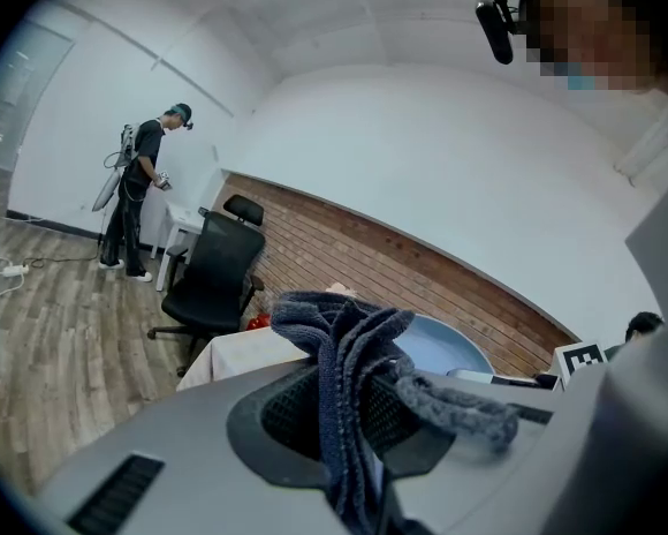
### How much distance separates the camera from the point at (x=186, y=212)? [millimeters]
1522

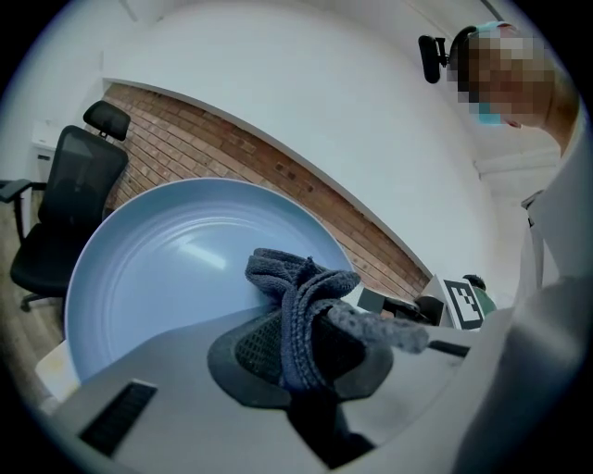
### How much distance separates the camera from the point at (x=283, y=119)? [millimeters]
512

